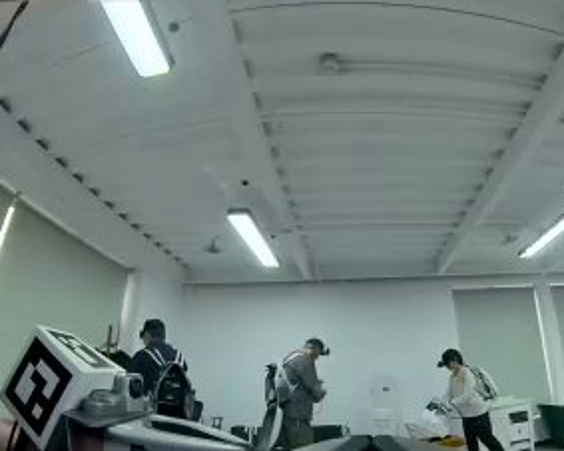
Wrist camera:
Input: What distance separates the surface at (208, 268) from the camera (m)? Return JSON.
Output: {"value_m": 4.62}
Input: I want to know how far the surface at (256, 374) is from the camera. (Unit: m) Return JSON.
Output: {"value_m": 3.84}
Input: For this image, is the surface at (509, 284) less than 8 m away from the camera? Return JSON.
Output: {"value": true}
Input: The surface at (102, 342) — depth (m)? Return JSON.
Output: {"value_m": 3.25}
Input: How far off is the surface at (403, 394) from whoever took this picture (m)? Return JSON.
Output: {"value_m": 3.24}
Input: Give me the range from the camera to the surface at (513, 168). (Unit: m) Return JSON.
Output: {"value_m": 1.82}
